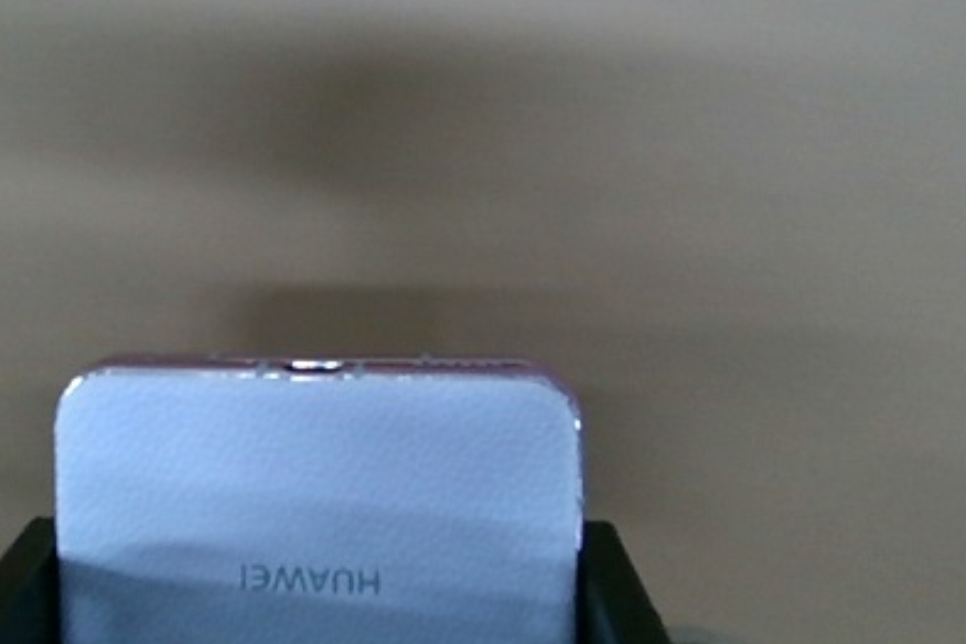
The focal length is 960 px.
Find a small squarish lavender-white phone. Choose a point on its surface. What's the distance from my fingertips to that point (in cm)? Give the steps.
Where the fingertips would meet: pixel (321, 552), depth ≈ 16.4 cm
Small squarish lavender-white phone: pixel (315, 551), depth ≈ 12.8 cm
Ahead = object depth - fingertip depth = 12.8 - 16.4 = -3.6 cm
Right of the fingertips ≈ 0.1 cm
Down from the fingertips ≈ -1.4 cm
Total distance = √(ahead² + right² + down²) = √((-3.6)² + 0.1² + (-1.4)²) = 3.9 cm
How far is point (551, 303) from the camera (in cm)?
20.6
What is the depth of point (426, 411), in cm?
12.8
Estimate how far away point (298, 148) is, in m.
0.199
